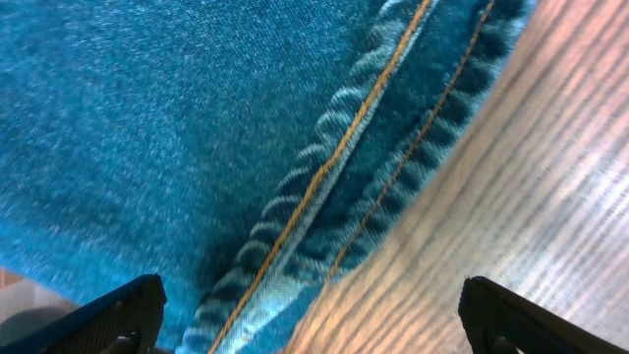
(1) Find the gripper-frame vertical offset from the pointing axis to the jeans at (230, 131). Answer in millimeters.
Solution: 38 millimeters up
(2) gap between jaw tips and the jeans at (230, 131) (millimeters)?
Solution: roughly 61 millimeters
